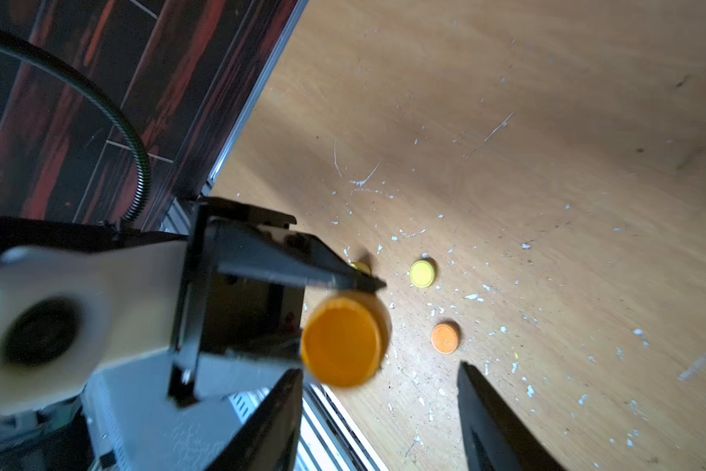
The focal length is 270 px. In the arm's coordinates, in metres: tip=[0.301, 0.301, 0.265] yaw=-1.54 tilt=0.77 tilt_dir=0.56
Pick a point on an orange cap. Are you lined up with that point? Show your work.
Orange cap: at (444, 338)
Going straight down, the gripper lands at: (374, 381)
Offset right in the image: about -0.027 m (as if seen from straight overhead; perspective puts the point's pixel right of the landing spot)
Offset up in the image: about -0.030 m (as if seen from straight overhead; perspective puts the point's pixel above the landing spot)
Image right, in the arm's axes = (cos(yaw), sin(yaw)) = (cos(-1.54), sin(-1.54)) = (0.031, -1.000)
Image up, in the arm's axes = (-sin(yaw), cos(yaw)) = (1.000, 0.031)
Move = offset right * image right + offset up * image up = -0.027 * (0.031, -1.000) + (-0.030) * (1.000, 0.031) = (-0.031, 0.026) m
Goal = tip + move = (0.301, 0.301) + (-0.031, 0.026) = (0.270, 0.327) m
Length of the move = sqrt((-0.031)^2 + 0.026^2) = 0.040 m
Lined up (within 0.02 m)? 0.040 >= 0.02, so no
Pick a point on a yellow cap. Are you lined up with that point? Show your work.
Yellow cap: at (422, 273)
Going straight down, the gripper lands at: (374, 381)
Offset right in the image: about -0.053 m (as if seen from straight overhead; perspective puts the point's pixel right of the landing spot)
Offset up in the image: about 0.042 m
Image right, in the arm's axes = (cos(yaw), sin(yaw)) = (cos(-1.54), sin(-1.54)) = (0.031, -1.000)
Image up, in the arm's axes = (-sin(yaw), cos(yaw)) = (1.000, 0.031)
Move = offset right * image right + offset up * image up = -0.053 * (0.031, -1.000) + 0.042 * (1.000, 0.031) = (0.040, 0.054) m
Goal = tip + move = (0.301, 0.301) + (0.040, 0.054) = (0.341, 0.355) m
Length of the move = sqrt(0.040^2 + 0.054^2) = 0.067 m
Lined up (within 0.02 m)? 0.067 >= 0.02, so no
